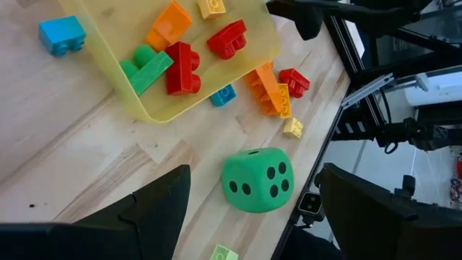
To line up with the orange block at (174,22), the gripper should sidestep left.
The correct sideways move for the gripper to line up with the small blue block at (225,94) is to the left.
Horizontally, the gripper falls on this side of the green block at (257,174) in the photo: left
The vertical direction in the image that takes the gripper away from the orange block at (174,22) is down.
